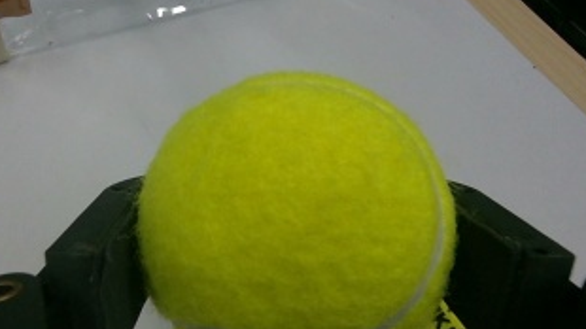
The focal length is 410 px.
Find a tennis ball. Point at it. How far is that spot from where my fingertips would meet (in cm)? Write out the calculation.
Where the fingertips would meet: pixel (285, 203), depth ≈ 11.2 cm
Tennis ball: pixel (295, 231), depth ≈ 6.9 cm
Forward = object depth − fingertip depth = 6.9 − 11.2 = -4.3 cm
Right of the fingertips ≈ -0.2 cm
Down from the fingertips ≈ 0.2 cm
Straight-line distance = √(forward² + right² + down²) = √((-4.3)² + (-0.2)² + 0.2²) = 4.3 cm
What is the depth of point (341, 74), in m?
0.28
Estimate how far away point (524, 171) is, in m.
0.27
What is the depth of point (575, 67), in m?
0.37
